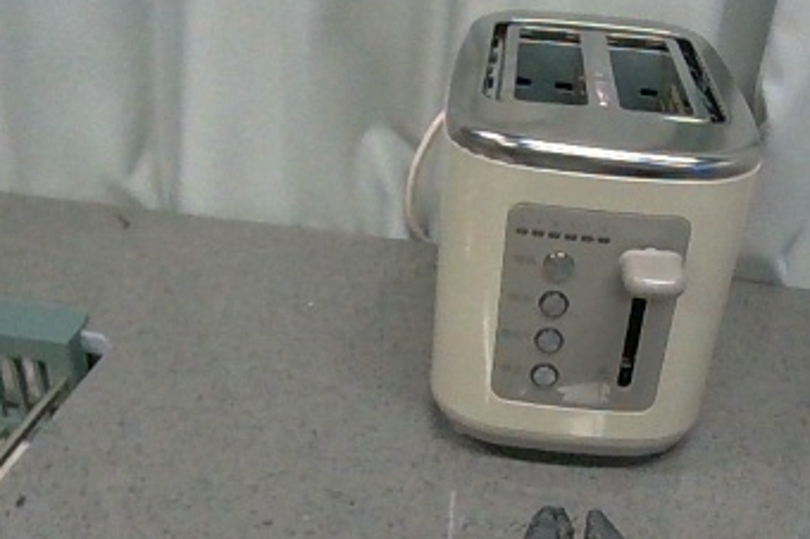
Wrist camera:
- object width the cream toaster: 14.3 cm.
